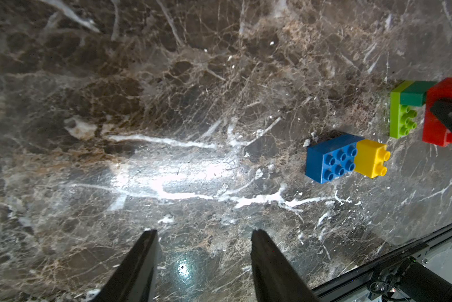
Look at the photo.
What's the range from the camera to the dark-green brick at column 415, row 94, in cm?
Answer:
The camera is 21.9cm from the dark-green brick at column 415, row 94.
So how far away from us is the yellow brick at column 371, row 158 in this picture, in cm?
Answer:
It's roughly 19.2cm from the lens.
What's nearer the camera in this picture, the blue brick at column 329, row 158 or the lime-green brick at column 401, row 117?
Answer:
The blue brick, I think.
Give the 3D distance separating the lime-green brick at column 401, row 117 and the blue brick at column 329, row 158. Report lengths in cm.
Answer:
The distance is about 14.7cm.
